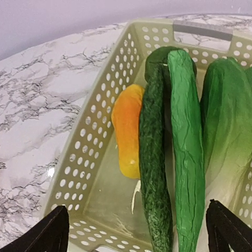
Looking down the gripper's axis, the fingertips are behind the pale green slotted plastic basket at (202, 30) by one hundred seventy-three millimetres.
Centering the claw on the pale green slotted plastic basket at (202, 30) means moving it eighty-eight millimetres right and one hundred nine millimetres up.
